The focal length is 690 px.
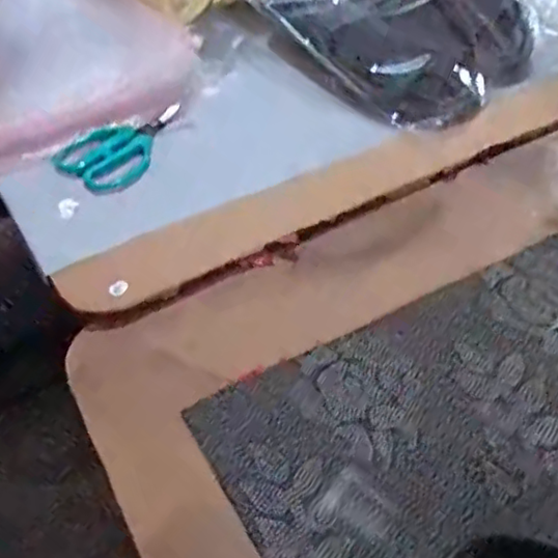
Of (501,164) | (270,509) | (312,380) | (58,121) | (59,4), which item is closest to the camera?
(270,509)

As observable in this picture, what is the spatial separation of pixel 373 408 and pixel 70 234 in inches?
12.03

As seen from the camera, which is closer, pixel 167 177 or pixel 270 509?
pixel 270 509

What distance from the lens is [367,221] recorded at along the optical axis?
2.009 ft

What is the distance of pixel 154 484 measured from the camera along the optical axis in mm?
533

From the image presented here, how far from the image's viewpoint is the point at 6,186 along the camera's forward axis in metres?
0.609

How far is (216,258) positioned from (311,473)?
0.216m

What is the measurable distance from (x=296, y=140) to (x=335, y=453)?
41.4 centimetres

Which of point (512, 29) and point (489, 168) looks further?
point (512, 29)

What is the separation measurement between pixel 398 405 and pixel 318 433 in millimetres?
60

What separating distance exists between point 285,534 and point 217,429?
0.082 m

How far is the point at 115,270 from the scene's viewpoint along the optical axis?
0.549 meters

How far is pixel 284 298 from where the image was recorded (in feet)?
1.871

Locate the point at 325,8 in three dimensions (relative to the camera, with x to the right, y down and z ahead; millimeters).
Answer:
(47, -278, 718)

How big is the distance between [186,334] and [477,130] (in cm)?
37.1

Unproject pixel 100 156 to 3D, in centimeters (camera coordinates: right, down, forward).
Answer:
(-16.7, -11.4, 64.2)

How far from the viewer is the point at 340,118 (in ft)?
2.586

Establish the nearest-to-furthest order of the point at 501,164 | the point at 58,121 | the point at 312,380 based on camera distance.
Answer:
the point at 312,380
the point at 501,164
the point at 58,121

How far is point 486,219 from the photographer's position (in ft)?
2.048

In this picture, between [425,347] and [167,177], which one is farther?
[167,177]

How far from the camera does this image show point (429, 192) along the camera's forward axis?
24.80 inches

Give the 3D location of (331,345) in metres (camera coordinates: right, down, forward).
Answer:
(0.039, 0.049, 0.513)

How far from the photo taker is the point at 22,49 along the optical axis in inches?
31.18
